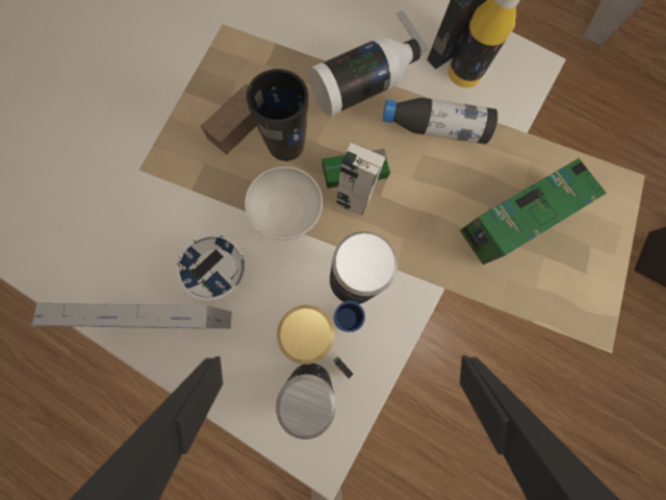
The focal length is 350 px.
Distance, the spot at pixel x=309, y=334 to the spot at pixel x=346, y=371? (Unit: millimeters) 101
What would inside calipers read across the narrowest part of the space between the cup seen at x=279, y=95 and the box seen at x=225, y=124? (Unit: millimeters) 22
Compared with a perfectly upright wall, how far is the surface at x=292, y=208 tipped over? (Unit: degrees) 90
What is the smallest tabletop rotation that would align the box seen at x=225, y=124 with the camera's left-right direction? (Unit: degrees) 50
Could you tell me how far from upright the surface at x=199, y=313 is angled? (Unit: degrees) 90
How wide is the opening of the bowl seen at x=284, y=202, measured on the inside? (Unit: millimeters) 96
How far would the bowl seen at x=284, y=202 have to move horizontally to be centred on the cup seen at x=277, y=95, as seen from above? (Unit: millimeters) 101
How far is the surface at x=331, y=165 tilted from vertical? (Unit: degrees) 90
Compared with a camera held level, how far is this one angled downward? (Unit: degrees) 77
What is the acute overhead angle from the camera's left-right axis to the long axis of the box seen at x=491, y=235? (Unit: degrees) 30
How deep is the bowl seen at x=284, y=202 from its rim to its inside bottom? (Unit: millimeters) 28
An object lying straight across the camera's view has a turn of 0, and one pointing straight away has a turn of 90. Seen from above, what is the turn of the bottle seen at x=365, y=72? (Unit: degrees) 29
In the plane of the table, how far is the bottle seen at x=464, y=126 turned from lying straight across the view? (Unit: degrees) 8
